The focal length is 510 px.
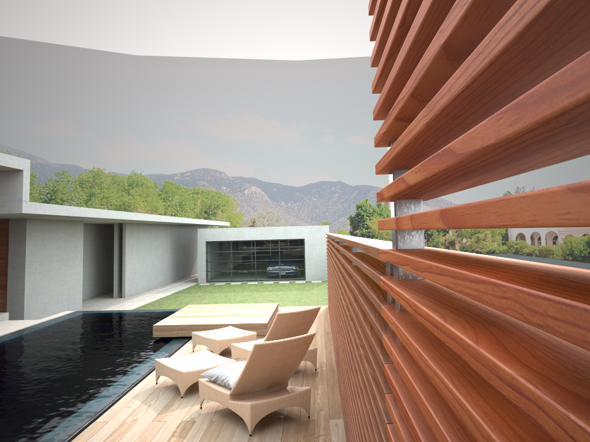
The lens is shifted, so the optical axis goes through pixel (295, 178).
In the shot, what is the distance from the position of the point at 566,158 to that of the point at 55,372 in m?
7.66

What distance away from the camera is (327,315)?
10926mm

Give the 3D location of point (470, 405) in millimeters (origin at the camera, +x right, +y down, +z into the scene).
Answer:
(225, 292, 653)

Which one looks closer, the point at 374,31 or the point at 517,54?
the point at 517,54

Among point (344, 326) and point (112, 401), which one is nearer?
point (344, 326)

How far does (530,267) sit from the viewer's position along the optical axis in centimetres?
69

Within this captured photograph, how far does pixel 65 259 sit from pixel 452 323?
1664 cm

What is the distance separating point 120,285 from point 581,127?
2201 centimetres

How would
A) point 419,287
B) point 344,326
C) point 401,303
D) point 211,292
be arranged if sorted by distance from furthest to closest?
point 211,292 → point 344,326 → point 419,287 → point 401,303

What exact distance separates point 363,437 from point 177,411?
333 centimetres

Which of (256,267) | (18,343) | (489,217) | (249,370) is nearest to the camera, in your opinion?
(489,217)

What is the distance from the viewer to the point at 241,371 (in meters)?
5.08

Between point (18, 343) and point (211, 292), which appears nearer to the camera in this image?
point (18, 343)

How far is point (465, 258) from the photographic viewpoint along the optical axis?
91cm

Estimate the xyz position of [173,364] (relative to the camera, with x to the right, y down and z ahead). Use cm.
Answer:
(-144, 220, 604)

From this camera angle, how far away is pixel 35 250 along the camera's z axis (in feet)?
45.7

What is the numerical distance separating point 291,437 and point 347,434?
1.80 feet

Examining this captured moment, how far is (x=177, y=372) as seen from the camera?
5.72 metres

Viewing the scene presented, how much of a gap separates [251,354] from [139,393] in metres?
2.08

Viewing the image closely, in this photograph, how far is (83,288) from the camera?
19.9 metres

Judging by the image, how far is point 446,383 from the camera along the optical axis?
2.48ft

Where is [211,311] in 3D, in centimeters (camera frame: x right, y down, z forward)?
(-169, 269, 1026)

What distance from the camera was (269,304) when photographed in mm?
11019
